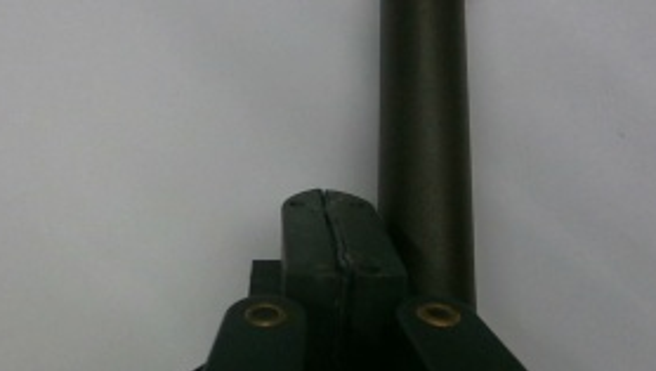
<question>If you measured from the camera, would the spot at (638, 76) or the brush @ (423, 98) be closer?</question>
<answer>The brush @ (423, 98)</answer>
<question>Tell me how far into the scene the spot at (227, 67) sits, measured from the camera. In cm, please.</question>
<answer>~12.5 cm</answer>
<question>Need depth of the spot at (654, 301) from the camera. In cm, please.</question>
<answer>~11.7 cm</answer>
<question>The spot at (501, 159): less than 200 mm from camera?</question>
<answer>Yes</answer>
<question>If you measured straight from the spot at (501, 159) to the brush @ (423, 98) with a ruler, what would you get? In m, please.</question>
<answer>~0.028 m</answer>
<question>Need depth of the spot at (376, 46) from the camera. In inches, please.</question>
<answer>~5.1 in</answer>
